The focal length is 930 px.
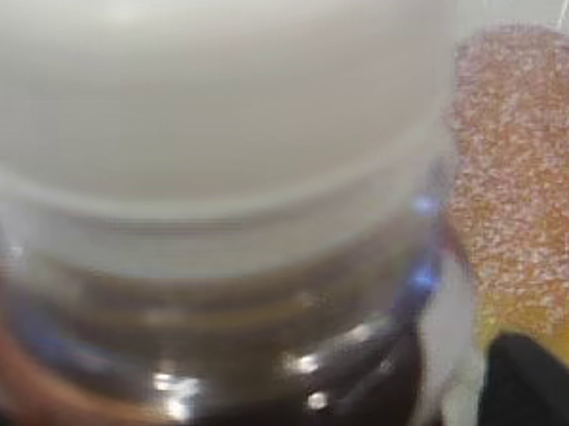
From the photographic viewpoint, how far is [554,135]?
214 mm

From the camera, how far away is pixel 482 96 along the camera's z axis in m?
0.23

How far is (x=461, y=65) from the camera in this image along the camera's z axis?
23.7cm

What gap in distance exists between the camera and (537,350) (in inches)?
4.51

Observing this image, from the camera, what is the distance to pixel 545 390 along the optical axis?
4.04 inches

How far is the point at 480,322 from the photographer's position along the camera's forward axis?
8.48 inches

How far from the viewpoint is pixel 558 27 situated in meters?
0.33

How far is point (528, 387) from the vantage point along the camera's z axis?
0.10 metres

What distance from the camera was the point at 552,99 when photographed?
0.22 meters
